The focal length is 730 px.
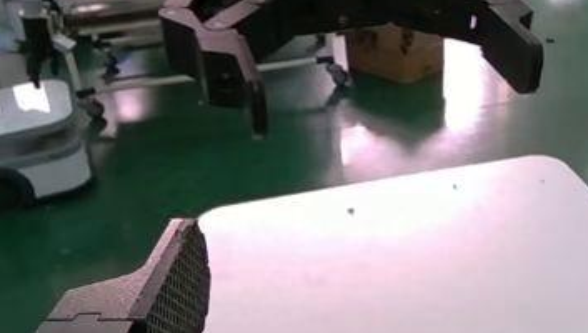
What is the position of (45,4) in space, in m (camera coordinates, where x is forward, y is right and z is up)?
(2.141, -0.679, 0.448)

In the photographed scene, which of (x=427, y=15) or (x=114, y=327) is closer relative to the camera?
(x=114, y=327)

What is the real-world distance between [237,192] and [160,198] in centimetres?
23.5

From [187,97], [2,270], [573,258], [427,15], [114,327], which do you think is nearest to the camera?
[114,327]

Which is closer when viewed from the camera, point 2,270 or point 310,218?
point 310,218

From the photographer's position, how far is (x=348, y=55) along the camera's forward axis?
315.8 cm

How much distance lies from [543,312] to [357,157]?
1.665m

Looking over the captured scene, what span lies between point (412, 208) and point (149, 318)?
853 mm

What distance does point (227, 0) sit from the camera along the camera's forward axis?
316 millimetres

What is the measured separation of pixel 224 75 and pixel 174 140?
94.46 inches

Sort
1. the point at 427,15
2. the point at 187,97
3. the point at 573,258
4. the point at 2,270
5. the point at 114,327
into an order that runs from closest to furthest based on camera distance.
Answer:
the point at 114,327 < the point at 427,15 < the point at 573,258 < the point at 2,270 < the point at 187,97

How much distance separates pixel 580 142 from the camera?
2.322 meters

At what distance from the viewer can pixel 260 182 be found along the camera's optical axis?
233.9 cm

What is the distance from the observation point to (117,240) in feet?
7.057

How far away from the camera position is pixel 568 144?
2329 millimetres

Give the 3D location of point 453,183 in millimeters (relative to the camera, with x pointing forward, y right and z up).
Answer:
(991, 223, -24)

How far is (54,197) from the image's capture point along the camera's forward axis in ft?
7.842

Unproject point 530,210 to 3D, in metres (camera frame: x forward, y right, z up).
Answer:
(0.921, 0.310, -0.058)

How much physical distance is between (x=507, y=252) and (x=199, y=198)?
1.537m

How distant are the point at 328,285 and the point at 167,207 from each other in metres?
1.489

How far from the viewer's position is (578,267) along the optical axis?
0.814 metres

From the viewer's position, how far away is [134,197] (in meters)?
2.343
